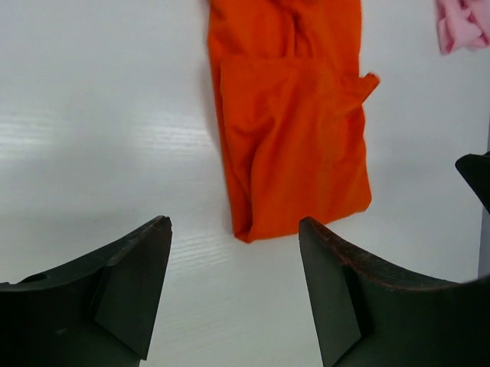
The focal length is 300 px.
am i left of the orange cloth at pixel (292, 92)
yes
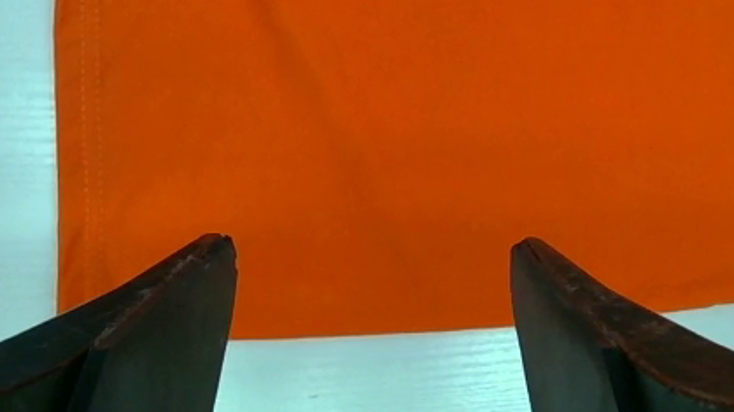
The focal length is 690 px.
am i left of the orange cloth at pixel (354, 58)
no
